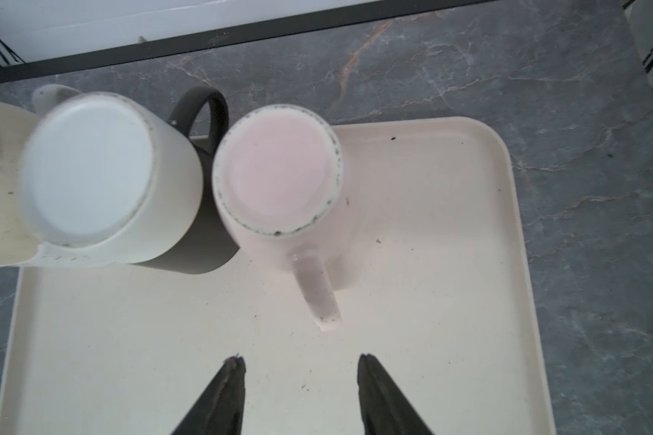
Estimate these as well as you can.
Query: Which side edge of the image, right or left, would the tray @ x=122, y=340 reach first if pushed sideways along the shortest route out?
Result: left
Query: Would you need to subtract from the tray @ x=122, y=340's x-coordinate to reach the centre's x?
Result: no
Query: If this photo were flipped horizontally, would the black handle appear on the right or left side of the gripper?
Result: right
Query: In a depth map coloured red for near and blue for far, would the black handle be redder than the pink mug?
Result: no
